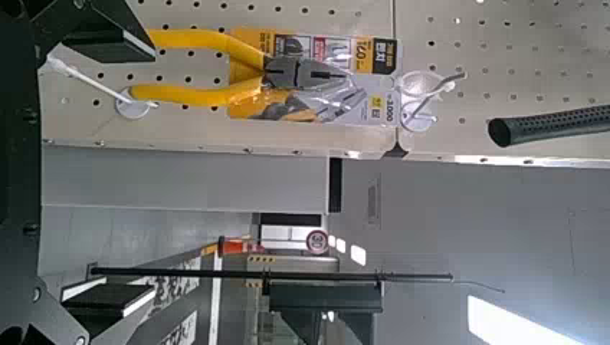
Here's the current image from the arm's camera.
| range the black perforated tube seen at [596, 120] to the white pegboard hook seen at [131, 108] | 39.6 centimeters. |
